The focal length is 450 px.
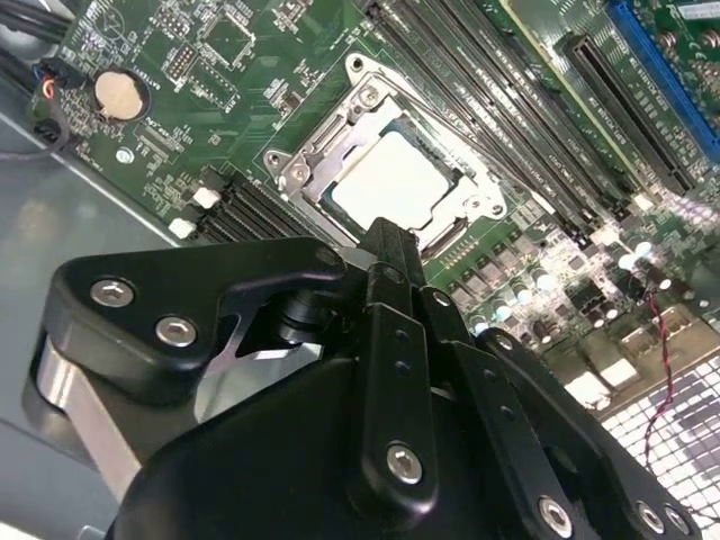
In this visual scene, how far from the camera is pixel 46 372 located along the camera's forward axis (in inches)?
2.83

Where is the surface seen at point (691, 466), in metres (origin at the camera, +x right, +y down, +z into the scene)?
(0.192, 0.115, 0.254)

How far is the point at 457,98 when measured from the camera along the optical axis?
193mm

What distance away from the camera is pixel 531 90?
0.628ft

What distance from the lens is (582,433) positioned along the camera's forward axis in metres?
0.094

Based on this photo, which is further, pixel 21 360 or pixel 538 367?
pixel 21 360

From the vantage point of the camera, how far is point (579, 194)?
213 mm

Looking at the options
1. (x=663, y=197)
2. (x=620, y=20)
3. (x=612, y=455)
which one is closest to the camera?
(x=612, y=455)

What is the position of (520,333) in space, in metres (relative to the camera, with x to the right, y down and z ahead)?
(0.093, 0.038, 0.256)

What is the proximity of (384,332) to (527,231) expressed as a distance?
6.30 inches

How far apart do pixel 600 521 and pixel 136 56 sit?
0.224 m

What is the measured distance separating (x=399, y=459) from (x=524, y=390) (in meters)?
0.053

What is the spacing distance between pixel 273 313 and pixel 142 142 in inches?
5.77

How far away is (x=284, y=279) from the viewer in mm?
98

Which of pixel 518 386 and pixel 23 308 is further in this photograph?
pixel 23 308

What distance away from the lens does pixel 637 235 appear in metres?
0.225

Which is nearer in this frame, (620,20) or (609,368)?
(620,20)

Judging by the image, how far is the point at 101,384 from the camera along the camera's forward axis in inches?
2.66

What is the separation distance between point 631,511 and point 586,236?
159 millimetres

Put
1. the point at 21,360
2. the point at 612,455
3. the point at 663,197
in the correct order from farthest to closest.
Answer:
1. the point at 663,197
2. the point at 21,360
3. the point at 612,455

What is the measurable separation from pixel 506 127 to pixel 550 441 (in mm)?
145

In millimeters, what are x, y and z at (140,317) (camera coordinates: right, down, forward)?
(-34, 8, 69)

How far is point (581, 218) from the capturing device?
0.216 m
